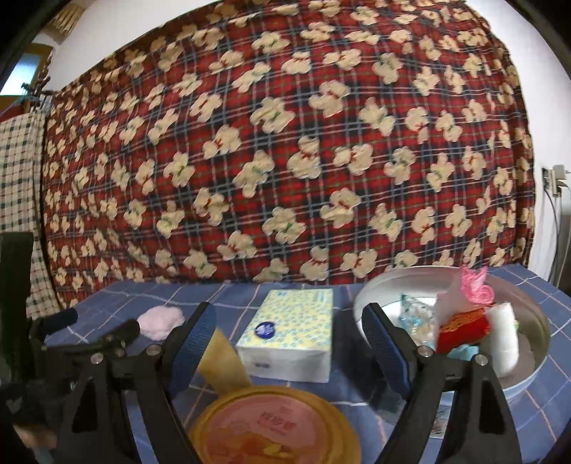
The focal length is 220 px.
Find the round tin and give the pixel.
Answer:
[528, 321]

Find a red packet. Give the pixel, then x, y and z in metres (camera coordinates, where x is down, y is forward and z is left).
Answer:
(462,328), at (0.088, 0.167, -0.186)

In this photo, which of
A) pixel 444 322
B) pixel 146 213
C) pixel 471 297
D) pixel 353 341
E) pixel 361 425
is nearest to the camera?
pixel 361 425

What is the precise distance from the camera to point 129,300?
1.245 feet

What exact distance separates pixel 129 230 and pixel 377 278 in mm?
542

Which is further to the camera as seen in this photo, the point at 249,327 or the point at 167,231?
the point at 167,231

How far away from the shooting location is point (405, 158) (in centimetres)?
35.7

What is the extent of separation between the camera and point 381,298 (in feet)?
1.01

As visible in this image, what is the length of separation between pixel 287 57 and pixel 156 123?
310 mm

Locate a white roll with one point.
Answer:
(503, 335)

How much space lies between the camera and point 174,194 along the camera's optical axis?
39.6 centimetres

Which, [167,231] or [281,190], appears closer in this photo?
[281,190]

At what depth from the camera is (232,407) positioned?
0.12 metres

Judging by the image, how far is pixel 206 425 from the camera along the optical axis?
0.10 metres

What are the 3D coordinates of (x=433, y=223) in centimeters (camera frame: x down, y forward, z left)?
(-4.8, 39.1, -30.8)

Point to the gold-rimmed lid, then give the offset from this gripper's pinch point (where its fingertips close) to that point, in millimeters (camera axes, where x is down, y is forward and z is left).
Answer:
(273, 426), offset (79, -24, 10)

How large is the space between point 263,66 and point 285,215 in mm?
315

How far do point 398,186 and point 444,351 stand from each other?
0.31 metres

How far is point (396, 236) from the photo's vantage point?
0.41m

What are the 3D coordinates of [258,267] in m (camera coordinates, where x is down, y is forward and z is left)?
(0.044, 0.442, 0.060)

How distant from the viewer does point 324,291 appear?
293 mm
